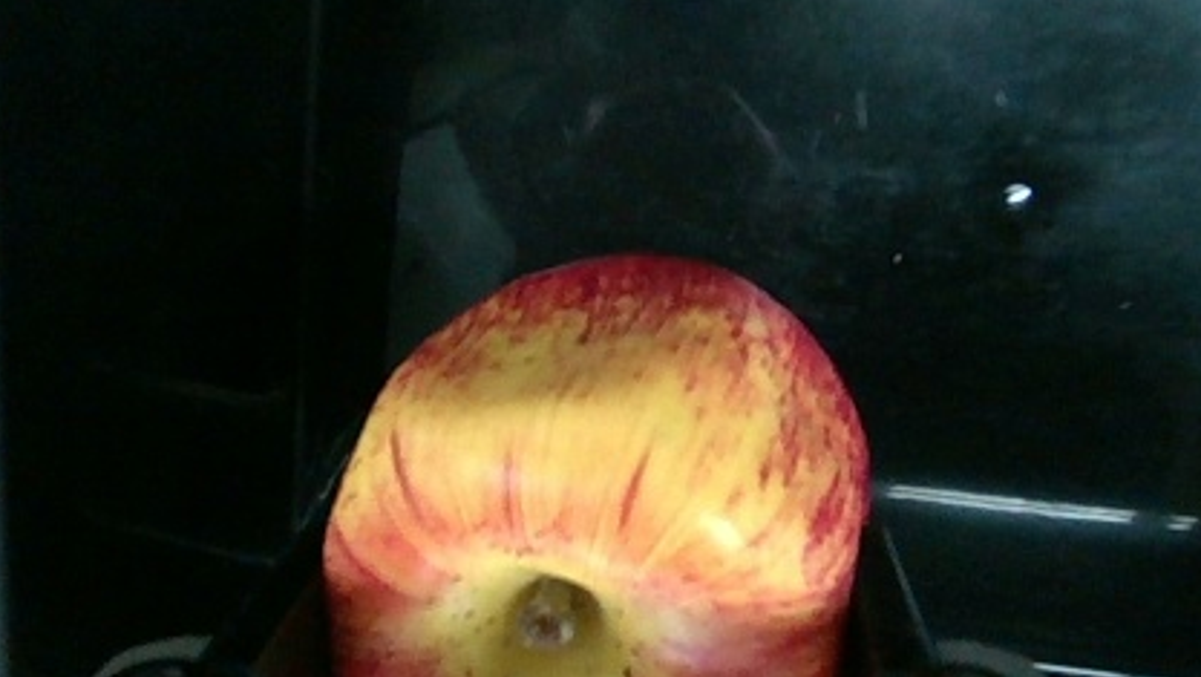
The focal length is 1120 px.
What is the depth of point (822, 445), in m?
0.13
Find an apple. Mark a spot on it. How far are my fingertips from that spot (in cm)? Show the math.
Where the fingertips would meet: at (592, 610), depth ≈ 16.4 cm
Apple: at (606, 494), depth ≈ 11.7 cm
Forward = object depth - fingertip depth = 11.7 - 16.4 = -4.7 cm
Right of the fingertips ≈ 0.4 cm
Down from the fingertips ≈ -3.0 cm
Distance = √(forward² + right² + down²) = √((-4.7)² + 0.4² + (-3.0)²) = 5.6 cm
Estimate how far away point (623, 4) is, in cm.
22.8
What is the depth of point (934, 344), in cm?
24.2
